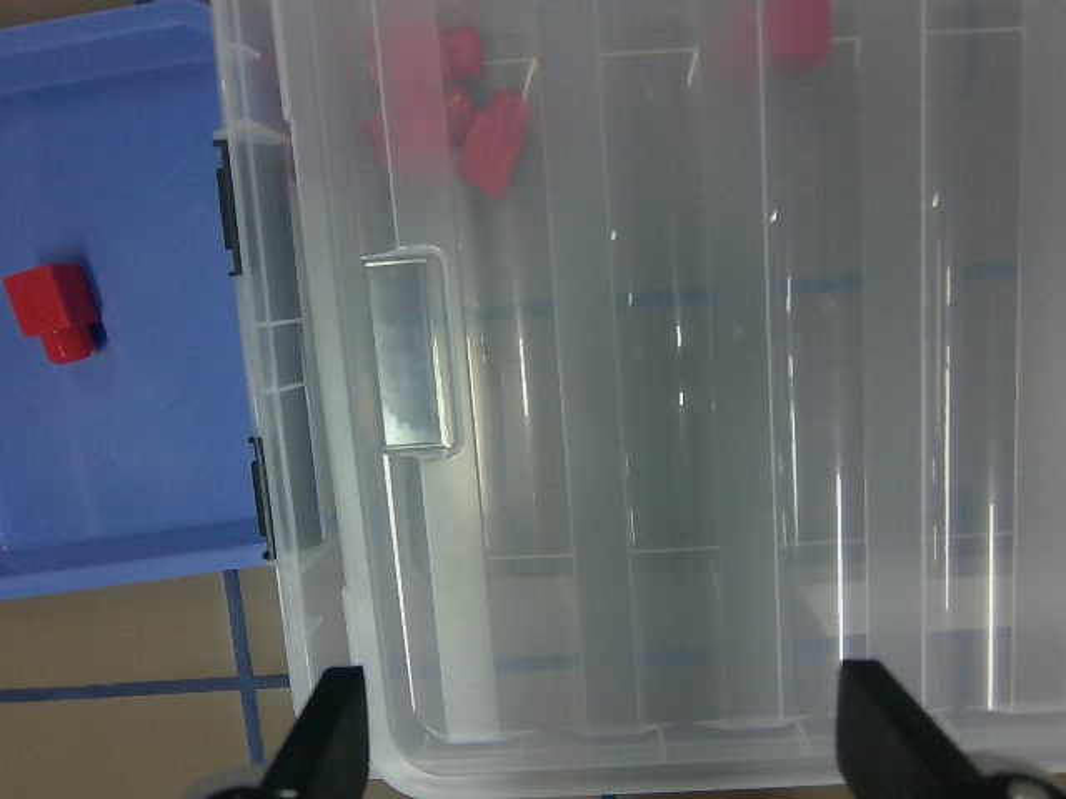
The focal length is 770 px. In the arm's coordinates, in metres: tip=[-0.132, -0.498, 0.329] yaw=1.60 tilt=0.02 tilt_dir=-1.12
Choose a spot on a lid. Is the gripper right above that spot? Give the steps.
Lid: at (124, 453)
Going straight down, the gripper lands at: (568, 431)
Gap right in the image ≈ -0.287 m
Gap up in the image ≈ -0.011 m
Image right, in the arm's axes = (cos(yaw), sin(yaw)) = (cos(1.60), sin(1.60)) = (-0.029, 1.000)
Image up, in the arm's axes = (-sin(yaw), cos(yaw)) = (-1.000, -0.029)
Move = gap right * image right + gap up * image up = -0.287 * (-0.029, 1.000) + (-0.011) * (-1.000, -0.029) = (0.019, -0.287) m
Target = tip + move = (-0.132, -0.498) + (0.019, -0.287) = (-0.113, -0.785) m
Length of the move = sqrt(0.019^2 + (-0.287)^2) = 0.288 m
Lined up (within 0.02 m)? 0.288 >= 0.02, so no
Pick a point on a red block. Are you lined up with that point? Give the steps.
Red block: at (50, 295)
Going straight down, the gripper lands at: (568, 431)
Gap right in the image ≈ -0.305 m
Gap up in the image ≈ 0.091 m
Image right, in the arm's axes = (cos(yaw), sin(yaw)) = (cos(1.60), sin(1.60)) = (-0.029, 1.000)
Image up, in the arm's axes = (-sin(yaw), cos(yaw)) = (-1.000, -0.029)
Move = gap right * image right + gap up * image up = -0.305 * (-0.029, 1.000) + 0.091 * (-1.000, -0.029) = (-0.082, -0.308) m
Target = tip + move = (-0.132, -0.498) + (-0.082, -0.308) = (-0.214, -0.806) m
Length of the move = sqrt((-0.082)^2 + (-0.308)^2) = 0.319 m
Lined up (within 0.02 m)? 0.319 >= 0.02, so no
